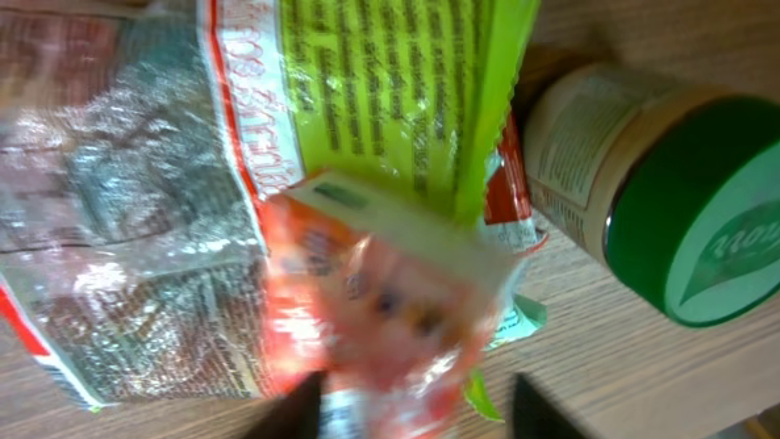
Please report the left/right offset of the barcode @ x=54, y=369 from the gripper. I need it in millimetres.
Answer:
Left: 107 millimetres.
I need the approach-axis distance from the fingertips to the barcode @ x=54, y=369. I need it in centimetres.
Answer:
About 2.4 centimetres.
